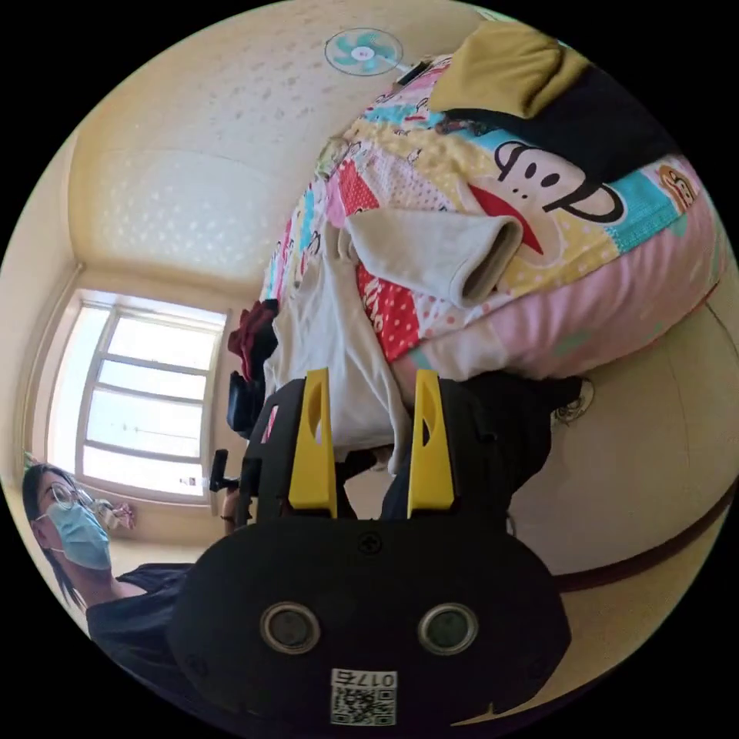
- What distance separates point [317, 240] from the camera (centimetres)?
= 66.8
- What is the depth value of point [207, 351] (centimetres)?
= 168.9
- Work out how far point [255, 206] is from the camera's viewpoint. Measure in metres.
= 1.114
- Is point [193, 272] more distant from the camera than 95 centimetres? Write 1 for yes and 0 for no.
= 1
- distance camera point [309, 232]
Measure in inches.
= 29.7
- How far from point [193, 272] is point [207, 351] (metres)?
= 0.758
